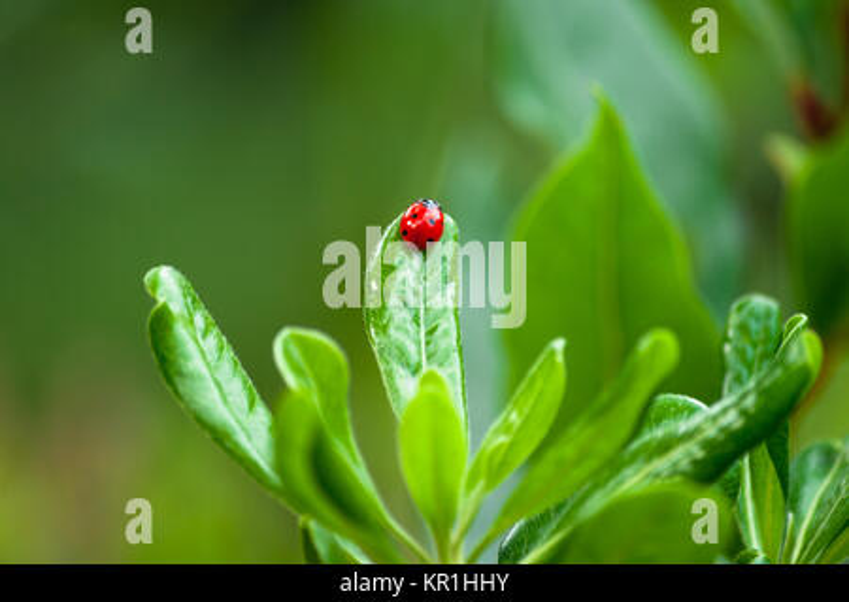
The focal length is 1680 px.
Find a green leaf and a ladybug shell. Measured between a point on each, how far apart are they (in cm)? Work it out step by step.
Green leaf: at (608, 270), depth ~ 27.9 cm
Ladybug shell: at (421, 223), depth ~ 21.7 cm
Gap across the image ~ 3.1 cm
Depth gap = 27.9 - 21.7 = 6.2 cm
Straight-line distance = sqrt(gap across the image**2 + depth gap**2) = sqrt(3.1**2 + 6.2**2) = 6.9 cm
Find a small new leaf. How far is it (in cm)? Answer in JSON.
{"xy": [434, 453], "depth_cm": 18.5}
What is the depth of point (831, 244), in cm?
31.2
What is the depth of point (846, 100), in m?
0.331
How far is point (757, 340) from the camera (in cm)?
20.2
